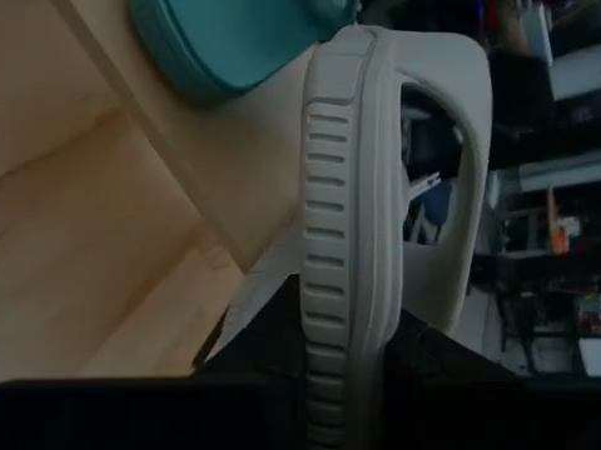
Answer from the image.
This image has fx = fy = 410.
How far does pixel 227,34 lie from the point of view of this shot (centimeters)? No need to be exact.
Approximately 21 cm

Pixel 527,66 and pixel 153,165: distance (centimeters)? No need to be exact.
Approximately 220 cm

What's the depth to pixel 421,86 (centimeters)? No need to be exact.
Approximately 9 cm

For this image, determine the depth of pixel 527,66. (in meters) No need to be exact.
Approximately 2.02 m

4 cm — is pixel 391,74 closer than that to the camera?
No

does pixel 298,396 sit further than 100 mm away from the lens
No

